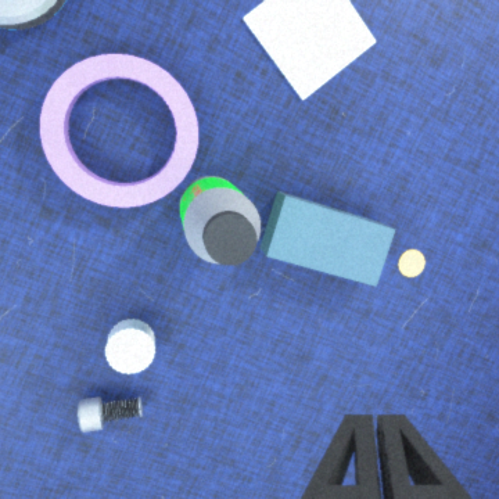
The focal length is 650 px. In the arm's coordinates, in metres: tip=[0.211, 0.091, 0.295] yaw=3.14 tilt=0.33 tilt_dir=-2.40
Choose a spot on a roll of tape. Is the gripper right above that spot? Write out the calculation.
Roll of tape: at (69, 160)
Spot straight below the gripper: (228, 217)
Error right in the picture ~ -0.096 m
Error up in the picture ~ 0.026 m
Picture right, in the arm's axes = (cos(yaw), sin(yaw)) = (cos(3.14), sin(3.14)) = (-1.000, 0.002)
Picture up, in the arm's axes = (-sin(yaw), cos(yaw)) = (-0.002, -1.000)
Move = error right * picture right + error up * picture up = -0.096 * (-1.000, 0.002) + 0.026 * (-0.002, -1.000) = (0.096, -0.026) m
Goal = tip + move = (0.211, 0.091) + (0.096, -0.026) = (0.307, 0.065) m
Length of the move = sqrt(0.096**2 + (-0.026)**2) = 0.099 m
Lined up (within 0.02 m)? 0.099 >= 0.02, so no
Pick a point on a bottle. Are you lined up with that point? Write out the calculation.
Bottle: at (219, 221)
Spot straight below the gripper: (228, 217)
Error right in the picture ~ -0.005 m
Error up in the picture ~ -0.001 m
Picture right, in the arm's axes = (cos(yaw), sin(yaw)) = (cos(3.14), sin(3.14)) = (-1.000, 0.002)
Picture up, in the arm's axes = (-sin(yaw), cos(yaw)) = (-0.002, -1.000)
Move = error right * picture right + error up * picture up = -0.005 * (-1.000, 0.002) + (-0.001) * (-0.002, -1.000) = (0.005, 0.001) m
Goal = tip + move = (0.211, 0.091) + (0.005, 0.001) = (0.216, 0.092) m
Length of the move = sqrt(0.005**2 + 0.001**2) = 0.005 m
Lined up (within 0.02 m)? 0.005 < 0.02, so yes
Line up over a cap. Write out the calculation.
Cap: at (130, 345)
Spot straight below the gripper: (228, 217)
Error right in the picture ~ -0.063 m
Error up in the picture ~ -0.112 m
Picture right, in the arm's axes = (cos(yaw), sin(yaw)) = (cos(3.14), sin(3.14)) = (-1.000, 0.002)
Picture up, in the arm's axes = (-sin(yaw), cos(yaw)) = (-0.002, -1.000)
Move = error right * picture right + error up * picture up = -0.063 * (-1.000, 0.002) + (-0.112) * (-0.002, -1.000) = (0.063, 0.112) m
Goal = tip + move = (0.211, 0.091) + (0.063, 0.112) = (0.274, 0.203) m
Length of the move = sqrt(0.063**2 + 0.112**2) = 0.129 m
Lined up already (within 0.02 m)? 0.129 >= 0.02, so no
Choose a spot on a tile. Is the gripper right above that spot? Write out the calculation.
Tile: at (309, 38)
Spot straight below the gripper: (228, 217)
Error right in the picture ~ 0.079 m
Error up in the picture ~ 0.115 m
Picture right, in the arm's axes = (cos(yaw), sin(yaw)) = (cos(3.14), sin(3.14)) = (-1.000, 0.002)
Picture up, in the arm's axes = (-sin(yaw), cos(yaw)) = (-0.002, -1.000)
Move = error right * picture right + error up * picture up = 0.079 * (-1.000, 0.002) + 0.115 * (-0.002, -1.000) = (-0.079, -0.115) m
Goal = tip + move = (0.211, 0.091) + (-0.079, -0.115) = (0.132, -0.024) m
Length of the move = sqrt((-0.079)**2 + (-0.115)**2) = 0.140 m
Lined up (within 0.02 m)? 0.140 >= 0.02, so no
